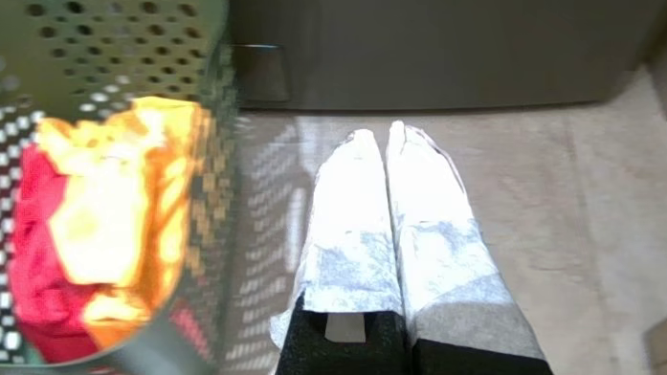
camera range to the surface at (x=473, y=160): 81 centimeters
d(the surface at (x=355, y=118), the surface at (x=251, y=364)): 35 centimeters
the surface at (x=183, y=91) distance from viewpoint: 72 centimeters
depth to the surface at (x=555, y=216): 77 centimeters
